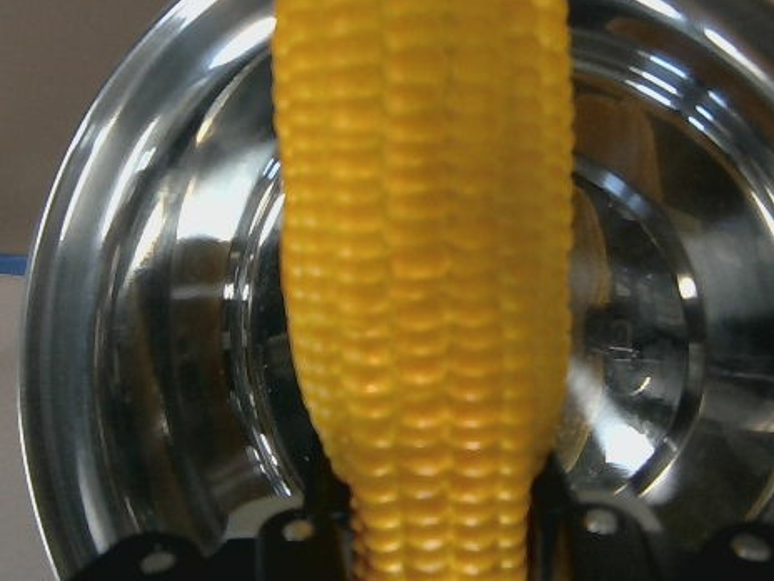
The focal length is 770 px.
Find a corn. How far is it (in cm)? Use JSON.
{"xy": [421, 62], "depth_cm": 11.0}
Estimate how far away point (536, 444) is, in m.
0.125
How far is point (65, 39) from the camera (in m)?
0.389
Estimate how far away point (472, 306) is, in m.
0.115
